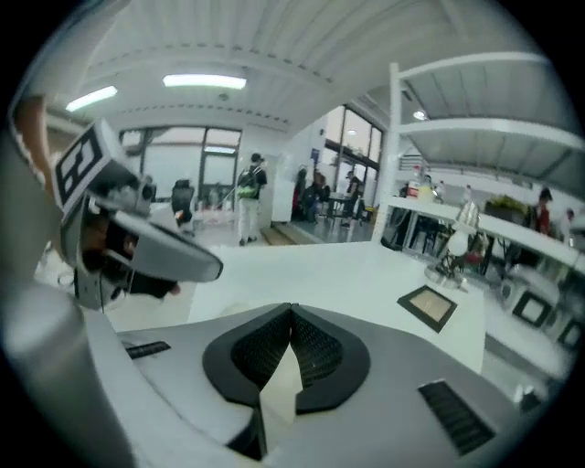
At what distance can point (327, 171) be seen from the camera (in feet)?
13.59

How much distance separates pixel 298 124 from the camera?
279.1 cm

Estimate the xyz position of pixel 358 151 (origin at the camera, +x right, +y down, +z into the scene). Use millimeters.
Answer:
(2502, -3136, 4463)

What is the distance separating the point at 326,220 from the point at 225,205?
9.730 feet

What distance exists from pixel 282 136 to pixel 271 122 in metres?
0.48

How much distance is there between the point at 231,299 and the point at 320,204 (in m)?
4.18

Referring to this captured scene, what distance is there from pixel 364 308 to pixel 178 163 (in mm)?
4254

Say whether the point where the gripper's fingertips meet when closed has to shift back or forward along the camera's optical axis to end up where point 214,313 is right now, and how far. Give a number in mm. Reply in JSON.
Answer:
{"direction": "forward", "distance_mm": 83}

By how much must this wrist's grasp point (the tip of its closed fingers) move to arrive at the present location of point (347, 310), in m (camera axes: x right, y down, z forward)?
(0.110, 0.089, 0.121)

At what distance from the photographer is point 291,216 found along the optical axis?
12.121ft

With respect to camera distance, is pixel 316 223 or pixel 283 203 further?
pixel 316 223

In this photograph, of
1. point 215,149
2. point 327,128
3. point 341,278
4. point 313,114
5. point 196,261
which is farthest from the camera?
point 327,128

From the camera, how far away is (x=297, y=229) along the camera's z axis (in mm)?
2924

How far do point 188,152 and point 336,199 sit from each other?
4197 millimetres

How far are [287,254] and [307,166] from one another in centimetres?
343.6

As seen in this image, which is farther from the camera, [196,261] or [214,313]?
[214,313]

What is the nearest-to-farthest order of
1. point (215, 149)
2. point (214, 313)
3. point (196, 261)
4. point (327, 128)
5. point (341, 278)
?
1. point (196, 261)
2. point (214, 313)
3. point (341, 278)
4. point (215, 149)
5. point (327, 128)

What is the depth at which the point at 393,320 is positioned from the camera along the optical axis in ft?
0.64

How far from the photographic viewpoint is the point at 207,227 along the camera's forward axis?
301.3 centimetres

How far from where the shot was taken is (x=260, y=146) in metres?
3.07

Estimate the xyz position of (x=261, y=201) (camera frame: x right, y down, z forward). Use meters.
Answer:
(-0.728, -0.765, 3.155)

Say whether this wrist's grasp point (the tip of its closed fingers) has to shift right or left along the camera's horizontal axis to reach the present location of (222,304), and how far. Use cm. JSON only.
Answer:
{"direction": "left", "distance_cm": 11.7}

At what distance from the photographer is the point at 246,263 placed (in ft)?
1.18

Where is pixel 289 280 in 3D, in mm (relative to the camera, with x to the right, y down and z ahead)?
(-8, 109, 313)

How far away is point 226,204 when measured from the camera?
10.869ft

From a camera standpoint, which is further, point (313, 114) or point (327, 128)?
point (327, 128)

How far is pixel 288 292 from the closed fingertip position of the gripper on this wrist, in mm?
177
